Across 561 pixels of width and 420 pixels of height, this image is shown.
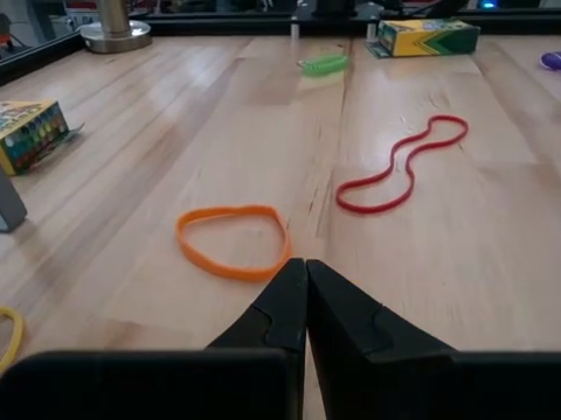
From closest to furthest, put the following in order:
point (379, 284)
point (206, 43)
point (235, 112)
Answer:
point (379, 284)
point (235, 112)
point (206, 43)

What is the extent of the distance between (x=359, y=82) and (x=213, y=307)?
0.981 feet

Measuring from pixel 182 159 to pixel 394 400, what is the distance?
0.803ft

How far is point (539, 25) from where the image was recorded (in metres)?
0.50

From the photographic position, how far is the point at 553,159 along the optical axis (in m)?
0.25

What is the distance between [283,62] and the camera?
45.0 centimetres

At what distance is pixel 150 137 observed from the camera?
0.30m

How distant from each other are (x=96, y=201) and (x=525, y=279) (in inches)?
9.25

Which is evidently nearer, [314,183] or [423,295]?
[423,295]

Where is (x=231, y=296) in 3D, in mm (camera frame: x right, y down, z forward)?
(-22, 39, 168)

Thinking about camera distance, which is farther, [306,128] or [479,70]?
[479,70]

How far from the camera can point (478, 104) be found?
0.33 m

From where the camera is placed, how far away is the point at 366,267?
0.587ft

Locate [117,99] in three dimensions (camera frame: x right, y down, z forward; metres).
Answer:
(-0.164, -0.111, 0.375)

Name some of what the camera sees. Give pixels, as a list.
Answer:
- long red band (399, 175)
- orange band (231, 238)

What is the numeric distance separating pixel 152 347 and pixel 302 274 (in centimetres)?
8.8

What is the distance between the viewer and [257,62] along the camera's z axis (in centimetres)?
45.4

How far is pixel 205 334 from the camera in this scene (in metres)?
0.15
